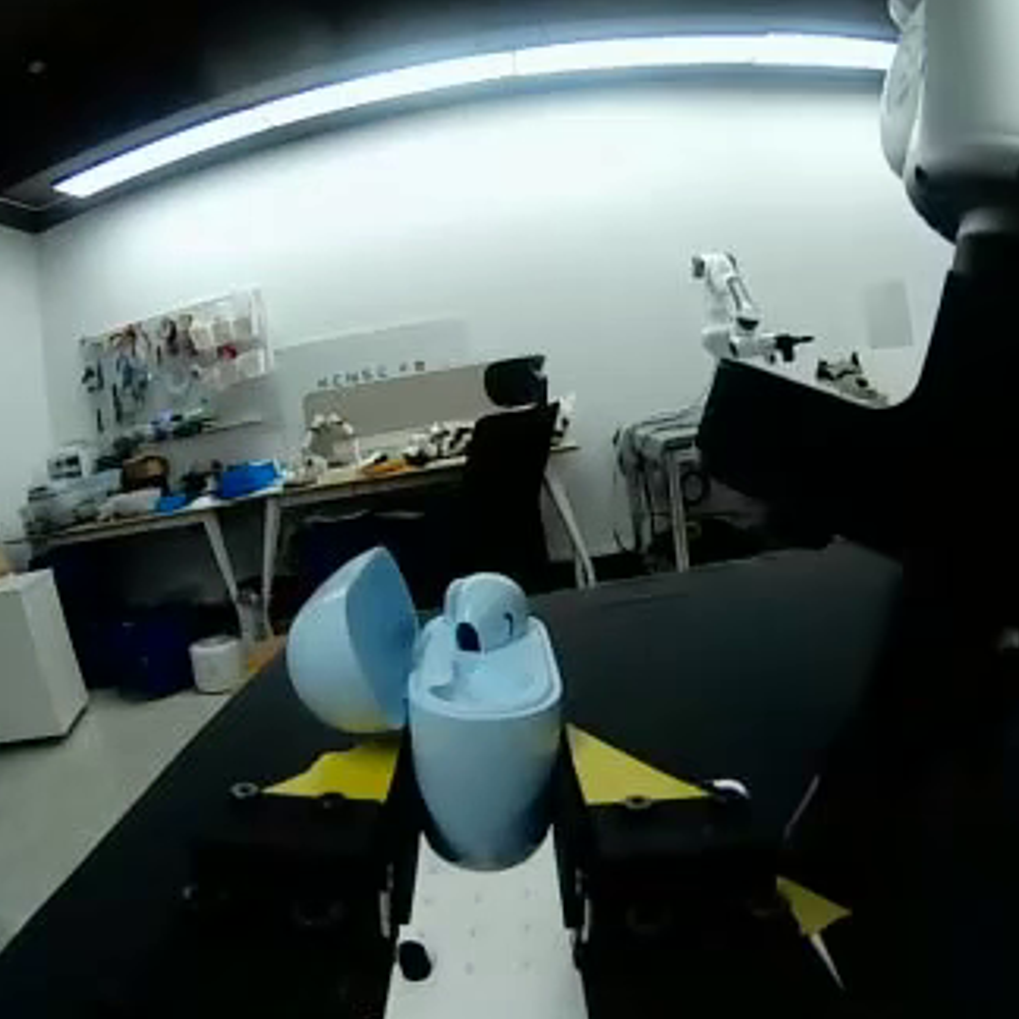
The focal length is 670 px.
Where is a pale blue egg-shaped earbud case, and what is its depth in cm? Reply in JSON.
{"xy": [482, 724], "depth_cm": 9.2}
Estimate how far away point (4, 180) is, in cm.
257.7
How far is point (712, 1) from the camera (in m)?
2.345
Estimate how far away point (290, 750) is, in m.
0.392
